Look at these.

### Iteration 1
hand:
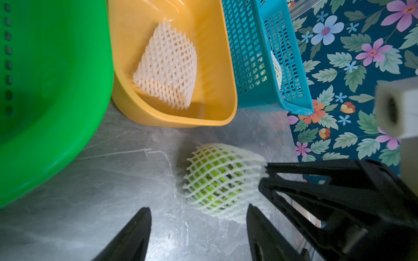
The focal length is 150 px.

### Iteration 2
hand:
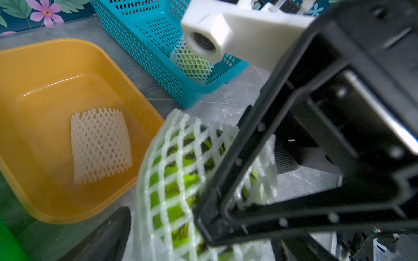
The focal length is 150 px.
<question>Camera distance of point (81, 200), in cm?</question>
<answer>Looks like 20.0 centimeters.</answer>
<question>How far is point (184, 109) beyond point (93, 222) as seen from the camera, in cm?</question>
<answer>By about 12.9 centimeters.</answer>
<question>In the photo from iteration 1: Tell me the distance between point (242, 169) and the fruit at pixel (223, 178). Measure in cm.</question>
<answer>The distance is about 2.4 centimeters.</answer>
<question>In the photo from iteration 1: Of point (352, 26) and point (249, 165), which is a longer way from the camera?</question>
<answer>I think point (352, 26).</answer>
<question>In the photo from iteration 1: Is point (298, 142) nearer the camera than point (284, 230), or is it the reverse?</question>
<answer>It's point (284, 230).</answer>
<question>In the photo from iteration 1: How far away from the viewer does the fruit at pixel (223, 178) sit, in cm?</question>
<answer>Roughly 16.5 centimeters.</answer>
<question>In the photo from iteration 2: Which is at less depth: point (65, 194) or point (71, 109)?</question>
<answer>Point (65, 194) is closer to the camera.</answer>
